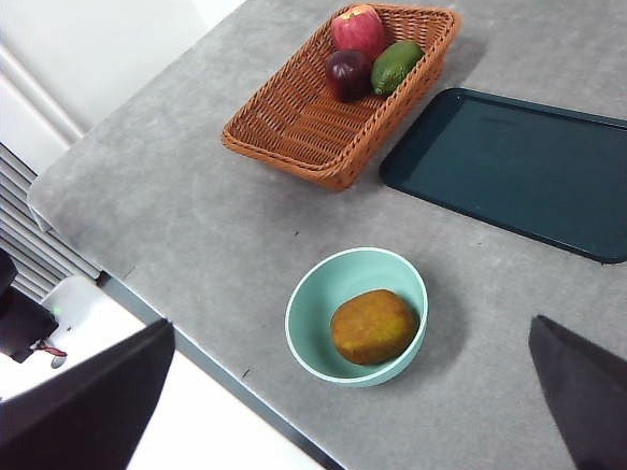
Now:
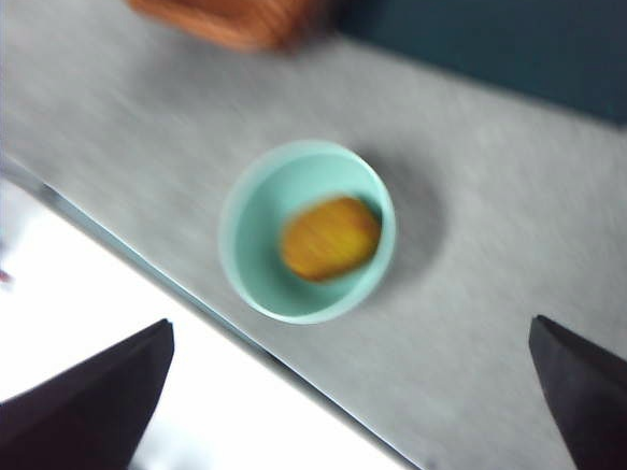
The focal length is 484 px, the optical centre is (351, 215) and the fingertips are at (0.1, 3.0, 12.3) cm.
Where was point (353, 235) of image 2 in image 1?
[394, 319]
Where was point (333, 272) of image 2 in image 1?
[373, 350]
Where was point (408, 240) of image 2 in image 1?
[435, 338]
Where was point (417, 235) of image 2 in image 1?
[443, 335]
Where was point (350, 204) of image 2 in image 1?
[392, 297]
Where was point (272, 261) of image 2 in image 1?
[318, 342]
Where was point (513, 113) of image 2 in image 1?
[519, 244]
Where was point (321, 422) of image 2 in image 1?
out of view
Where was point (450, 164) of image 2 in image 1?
[470, 280]
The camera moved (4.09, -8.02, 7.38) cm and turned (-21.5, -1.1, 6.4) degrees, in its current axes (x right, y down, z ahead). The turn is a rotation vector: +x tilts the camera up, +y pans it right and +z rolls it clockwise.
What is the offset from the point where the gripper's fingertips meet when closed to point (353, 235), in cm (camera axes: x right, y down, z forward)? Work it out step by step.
Match in image 1: (394, 319)
Lens distortion: small
Without the rotation = (394, 319) rotated by (21.5, 1.1, -6.4) degrees = (404, 130)
Parallax in y = 130 - 235 = -105 px
Pixels from centre = 130 - 215 = -85 px
Depth = (focal length * move down - pixels from centre * move ahead) / parallax = (484 * (-8.02) - (-85) * 7.38) / (-105) = (-3881.68 - (-627.3)) / (-105) = -3254.38 / (-105) = 31.0 cm
Right of the camera = (x - centre x) * depth / focal length = (353 - 351) * 31.0 / 484 = 0.1 cm
Down from the camera = (y - centre y) * depth / focal length = (235 - 215) * 31.0 / 484 = 1.3 cm
Offset = (right, down, depth) - fingertips = (0.1, 1.3, 31.0) - (0.1, 3.0, 12.3) = (0.0, -1.7, 18.7) cm
Between the fingers? no
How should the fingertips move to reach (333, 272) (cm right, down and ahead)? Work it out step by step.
Match in image 1: (373, 350)
Lens distortion: small
Without the rotation = (373, 350) rotated by (21.5, 1.1, -6.4) degrees = (386, 162)
Parallax in y = 162 - 272 = -110 px
Pixels from centre = 162 - 215 = -53 px
Depth = (focal length * move down - pixels from centre * move ahead) / parallax = (484 * (-8.02) - (-53) * 7.38) / (-110) = (-3881.68 - (-391.14)) / (-110) = -3490.54 / (-110) = 31.7 cm
Right of the camera = (x - centre x) * depth / focal length = (333 - 351) * 31.7 / 484 = -1.2 cm
Down from the camera = (y - centre y) * depth / focal length = (272 - 215) * 31.7 / 484 = 3.7 cm
Offset = (right, down, depth) - fingertips = (-1.2, 3.7, 31.7) - (0.1, 3.0, 12.3) = (-1.3, 0.7, 19.4) cm
Between the fingers? no
